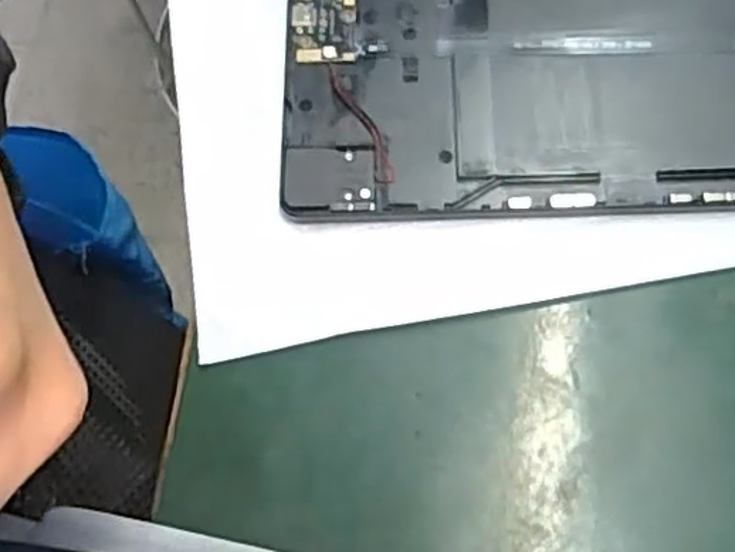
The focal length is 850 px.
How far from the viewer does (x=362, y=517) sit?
0.25 metres

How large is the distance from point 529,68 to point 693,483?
144 mm

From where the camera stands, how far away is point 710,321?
0.26 m

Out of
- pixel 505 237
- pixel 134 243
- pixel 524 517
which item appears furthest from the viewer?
pixel 134 243

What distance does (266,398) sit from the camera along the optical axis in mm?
262

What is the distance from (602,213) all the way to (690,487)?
8.8 centimetres

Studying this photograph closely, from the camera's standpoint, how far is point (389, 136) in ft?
0.93

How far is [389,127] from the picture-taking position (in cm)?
28.5

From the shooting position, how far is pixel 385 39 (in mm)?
296

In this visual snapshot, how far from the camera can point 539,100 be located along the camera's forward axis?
0.923 ft

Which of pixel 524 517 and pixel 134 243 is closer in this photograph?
pixel 524 517

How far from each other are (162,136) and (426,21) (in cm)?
89.2

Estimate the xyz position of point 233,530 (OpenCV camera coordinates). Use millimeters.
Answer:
(-38, 73, 252)

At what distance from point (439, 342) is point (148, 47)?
0.98 m

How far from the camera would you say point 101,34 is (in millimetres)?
1163

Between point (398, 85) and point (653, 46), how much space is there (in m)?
0.09

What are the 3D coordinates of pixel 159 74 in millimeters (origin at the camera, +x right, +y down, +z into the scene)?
(-271, -265, 1138)

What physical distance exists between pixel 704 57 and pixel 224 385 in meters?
0.19

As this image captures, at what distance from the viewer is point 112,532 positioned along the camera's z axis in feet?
0.84

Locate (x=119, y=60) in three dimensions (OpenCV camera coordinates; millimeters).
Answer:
(-325, -286, 1152)

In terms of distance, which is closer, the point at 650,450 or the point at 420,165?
the point at 650,450

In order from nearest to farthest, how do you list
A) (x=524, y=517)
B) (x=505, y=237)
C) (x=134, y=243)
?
(x=524, y=517)
(x=505, y=237)
(x=134, y=243)

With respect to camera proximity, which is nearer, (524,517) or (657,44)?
(524,517)
